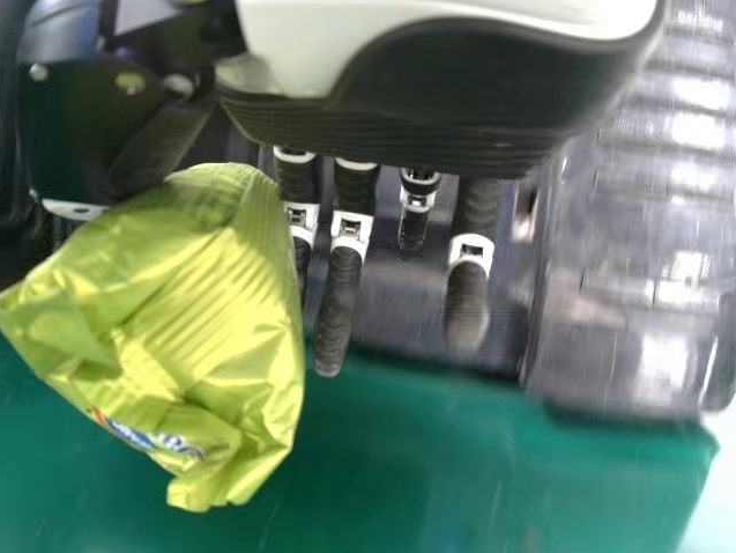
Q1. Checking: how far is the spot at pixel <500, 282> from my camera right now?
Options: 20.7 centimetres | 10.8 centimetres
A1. 20.7 centimetres

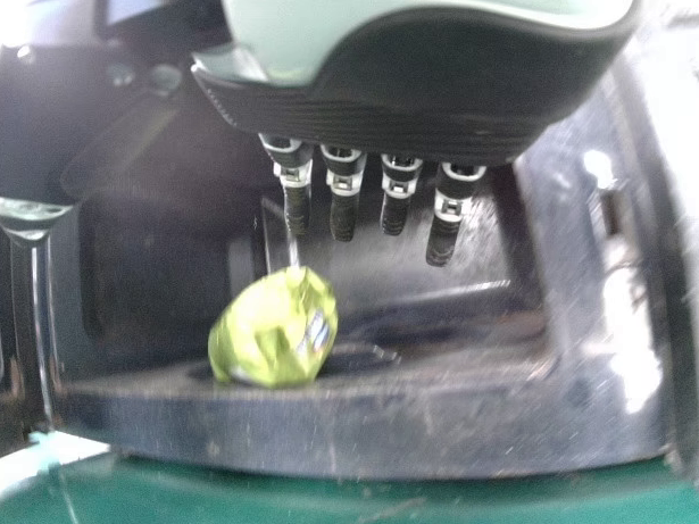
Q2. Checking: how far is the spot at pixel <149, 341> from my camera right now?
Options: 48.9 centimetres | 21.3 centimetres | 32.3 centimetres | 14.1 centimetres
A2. 32.3 centimetres

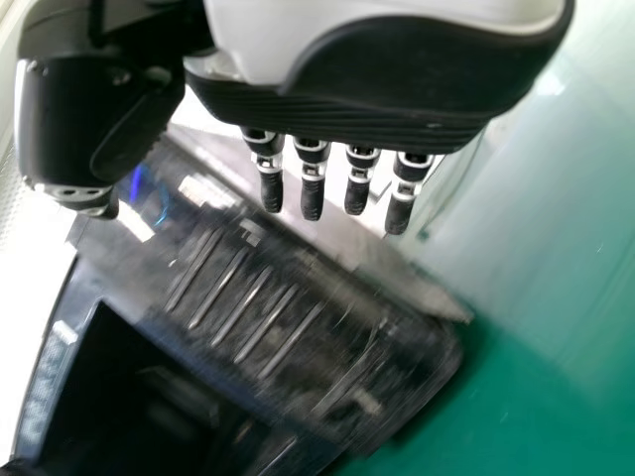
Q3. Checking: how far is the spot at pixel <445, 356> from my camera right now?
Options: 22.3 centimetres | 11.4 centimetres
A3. 22.3 centimetres

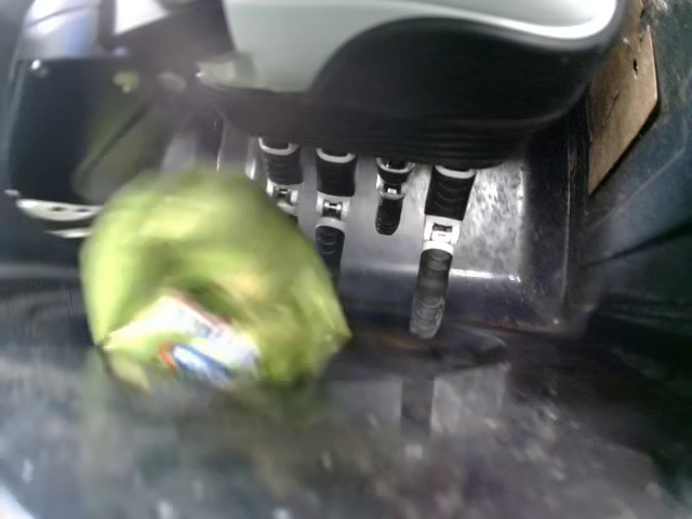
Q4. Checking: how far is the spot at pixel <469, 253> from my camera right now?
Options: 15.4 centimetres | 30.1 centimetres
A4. 30.1 centimetres

